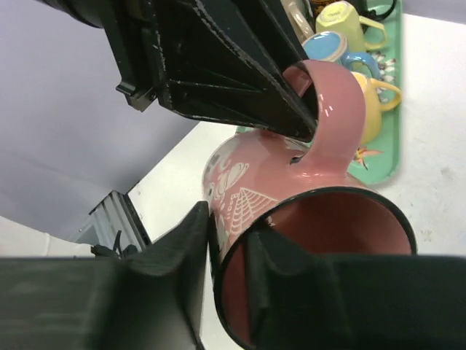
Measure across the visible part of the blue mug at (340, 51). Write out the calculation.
Physical span ≈ 12.1 cm
Endpoints: (305, 40), (376, 62)
Span in the image = √((376 - 305)² + (62 - 40)²) = 74 px
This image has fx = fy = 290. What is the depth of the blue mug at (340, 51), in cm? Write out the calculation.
Distance from the camera = focal length × physical span / span in the image = 290 × 12.1 / 74 = 47.4 cm
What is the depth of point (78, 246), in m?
0.429
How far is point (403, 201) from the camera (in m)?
0.409
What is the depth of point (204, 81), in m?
0.146
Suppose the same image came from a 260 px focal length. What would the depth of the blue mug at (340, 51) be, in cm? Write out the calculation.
Distance from the camera = focal length × physical span / span in the image = 260 × 12.1 / 74 = 42.5 cm
